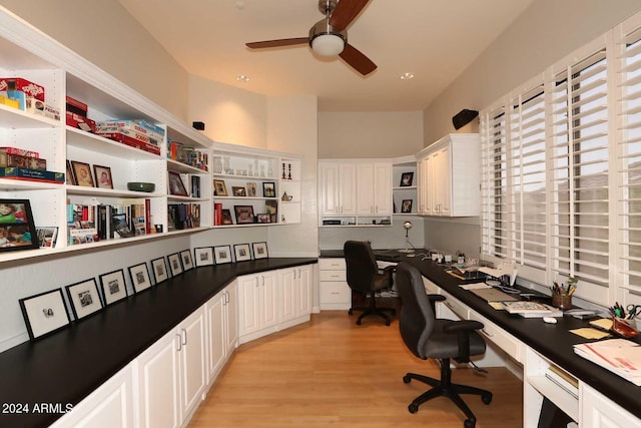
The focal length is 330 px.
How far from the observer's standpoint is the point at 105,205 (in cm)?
209

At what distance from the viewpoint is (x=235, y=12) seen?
2.75 m

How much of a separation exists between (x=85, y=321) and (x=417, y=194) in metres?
4.29

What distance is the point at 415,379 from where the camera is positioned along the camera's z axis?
9.56 ft

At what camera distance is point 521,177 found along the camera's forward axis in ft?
9.02

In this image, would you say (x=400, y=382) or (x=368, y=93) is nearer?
(x=400, y=382)

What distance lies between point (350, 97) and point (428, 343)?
11.8 ft

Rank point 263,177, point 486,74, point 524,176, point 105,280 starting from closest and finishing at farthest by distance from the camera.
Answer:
1. point 105,280
2. point 524,176
3. point 486,74
4. point 263,177

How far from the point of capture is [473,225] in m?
3.73

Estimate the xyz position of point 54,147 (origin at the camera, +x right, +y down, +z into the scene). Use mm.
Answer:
(-1292, -321, 1604)

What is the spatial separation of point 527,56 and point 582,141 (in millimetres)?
1052

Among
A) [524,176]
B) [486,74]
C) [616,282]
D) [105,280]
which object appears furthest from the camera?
[486,74]

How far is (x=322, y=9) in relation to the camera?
8.36 feet

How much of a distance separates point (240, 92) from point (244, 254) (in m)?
2.18

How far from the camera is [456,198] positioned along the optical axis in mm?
3586

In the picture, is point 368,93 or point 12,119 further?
point 368,93

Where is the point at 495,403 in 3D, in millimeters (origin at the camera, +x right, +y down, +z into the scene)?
(1363, 1476, 2574)

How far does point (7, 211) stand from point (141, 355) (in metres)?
0.90

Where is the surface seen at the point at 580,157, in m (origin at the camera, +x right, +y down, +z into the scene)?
(1.77, -0.38, 2.25)

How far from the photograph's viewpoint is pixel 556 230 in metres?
2.39

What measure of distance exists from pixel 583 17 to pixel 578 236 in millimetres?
1423

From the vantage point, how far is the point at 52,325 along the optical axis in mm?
1779
